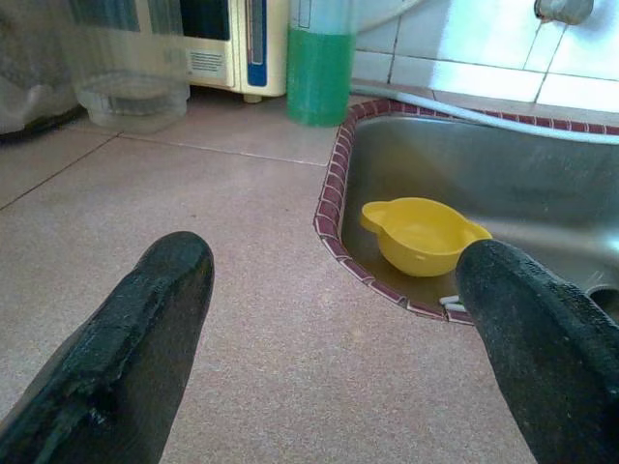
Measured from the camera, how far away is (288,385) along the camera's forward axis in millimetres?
152

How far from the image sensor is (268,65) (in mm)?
352

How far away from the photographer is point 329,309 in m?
0.185

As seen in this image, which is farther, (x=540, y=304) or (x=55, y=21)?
(x=55, y=21)

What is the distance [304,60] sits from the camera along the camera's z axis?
1.113 feet

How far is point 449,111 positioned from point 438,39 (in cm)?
10.6

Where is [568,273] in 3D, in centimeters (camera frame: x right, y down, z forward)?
(30.5, 4.9, 46.1)

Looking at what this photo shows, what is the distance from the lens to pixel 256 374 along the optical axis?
6.11 inches

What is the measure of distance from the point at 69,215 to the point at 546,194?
502 mm

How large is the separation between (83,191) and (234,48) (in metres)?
0.185

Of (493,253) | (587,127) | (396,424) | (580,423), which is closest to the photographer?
(580,423)

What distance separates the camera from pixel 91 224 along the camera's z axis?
226 mm

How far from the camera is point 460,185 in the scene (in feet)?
1.603

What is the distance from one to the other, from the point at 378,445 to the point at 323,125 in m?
0.296

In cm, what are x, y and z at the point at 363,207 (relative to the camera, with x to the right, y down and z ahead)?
(5.9, -2.8, 45.1)

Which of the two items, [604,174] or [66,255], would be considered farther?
[604,174]

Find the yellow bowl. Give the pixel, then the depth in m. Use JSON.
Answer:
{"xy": [422, 234], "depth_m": 0.440}

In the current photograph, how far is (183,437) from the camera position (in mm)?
134
